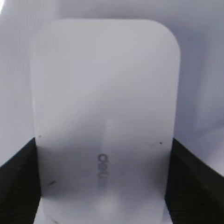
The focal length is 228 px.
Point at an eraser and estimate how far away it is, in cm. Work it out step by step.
Position in the image: (103, 117)
Edge pixels: (34, 121), (174, 121)
Size in the image = 174 - 34 = 140 px
Physical size ≈ 6.0 cm
Depth = focal length × physical size / size in the image = 228 × 6.0 / 140 = 9.8 cm
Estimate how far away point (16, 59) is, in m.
0.13
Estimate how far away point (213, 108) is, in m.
0.12
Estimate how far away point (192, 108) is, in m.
0.12
